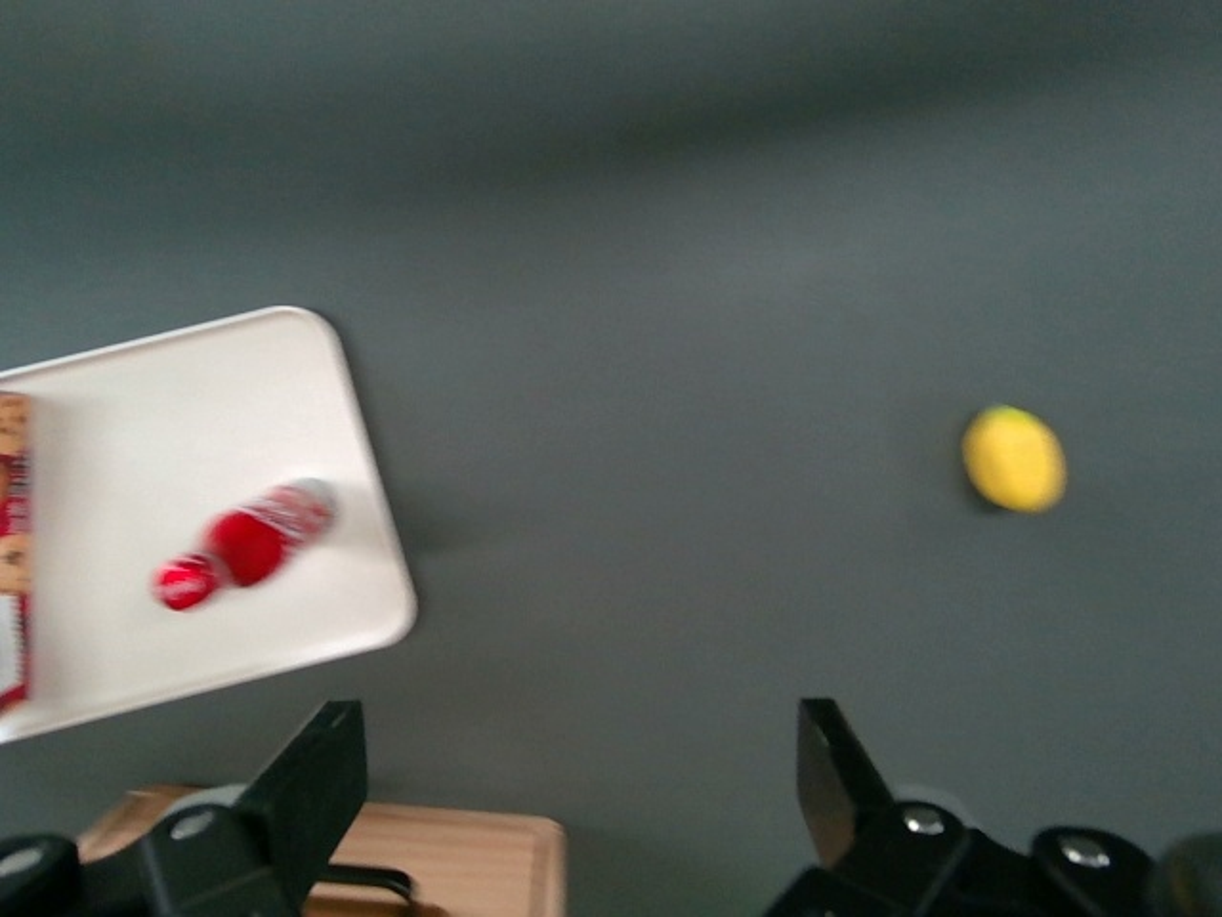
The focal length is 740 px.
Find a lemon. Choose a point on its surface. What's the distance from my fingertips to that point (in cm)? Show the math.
Where the fingertips would meet: at (573, 712), depth ≈ 15.5 cm
Lemon: at (1011, 461), depth ≈ 56.7 cm
Ahead = object depth − fingertip depth = 56.7 − 15.5 = 41.2 cm
Right of the fingertips ≈ 31.3 cm
Down from the fingertips ≈ -5.2 cm
Distance = √(ahead² + right² + down²) = √(41.2² + 31.3² + (-5.2)²) = 52.0 cm
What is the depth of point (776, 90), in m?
0.564
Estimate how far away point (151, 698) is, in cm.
57.3
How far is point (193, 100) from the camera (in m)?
0.530
